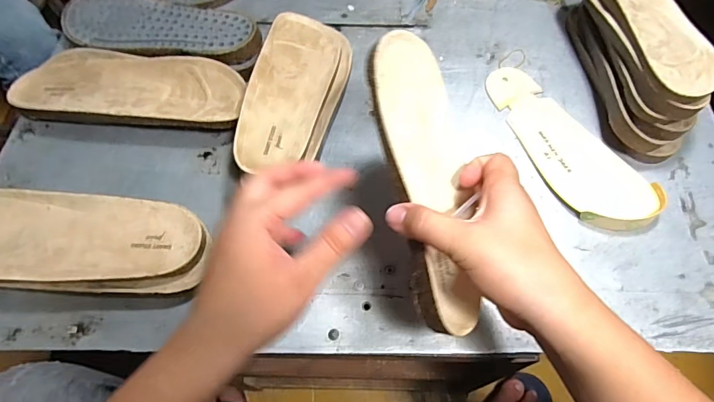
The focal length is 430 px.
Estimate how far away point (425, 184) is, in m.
0.37
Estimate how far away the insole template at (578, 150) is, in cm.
53.9
